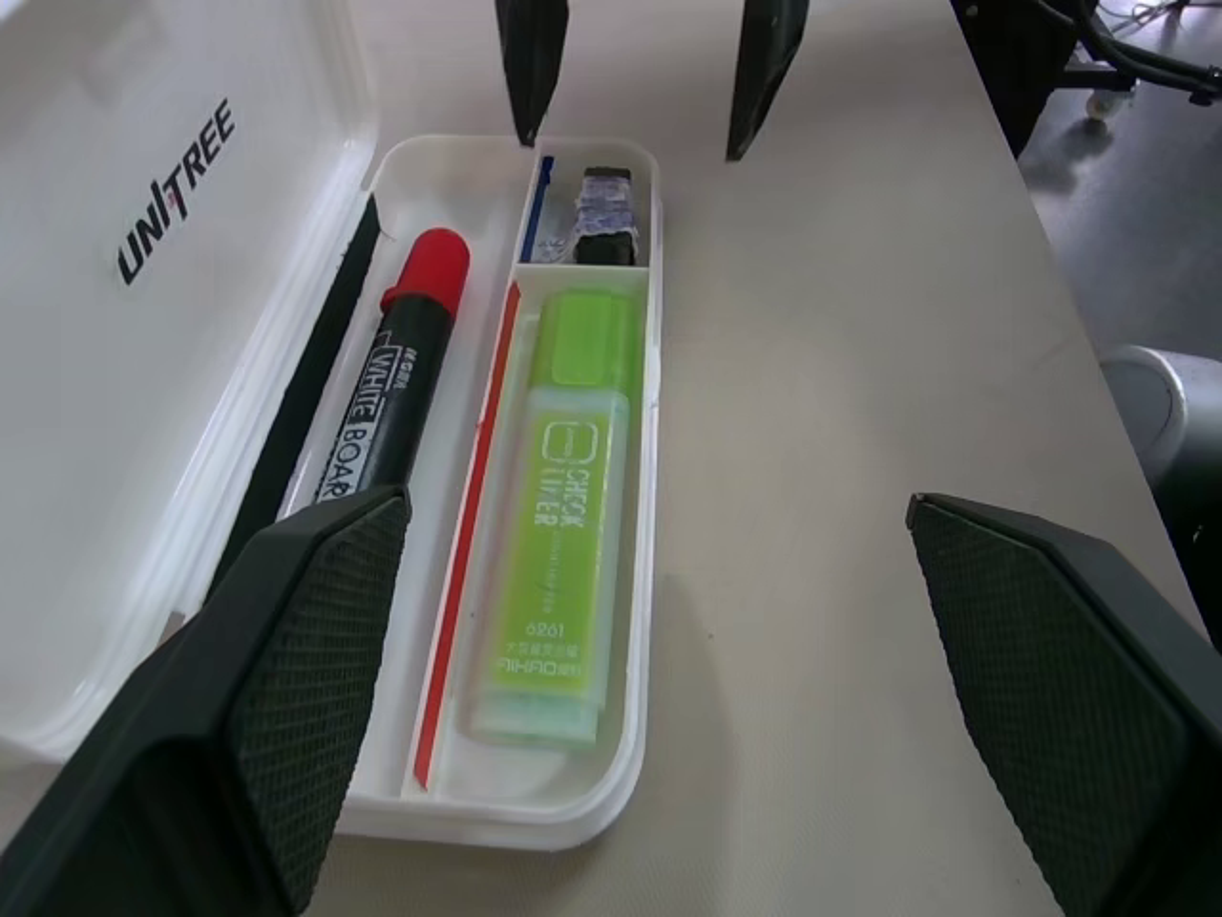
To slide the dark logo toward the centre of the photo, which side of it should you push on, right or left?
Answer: left
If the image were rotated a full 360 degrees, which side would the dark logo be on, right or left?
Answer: left
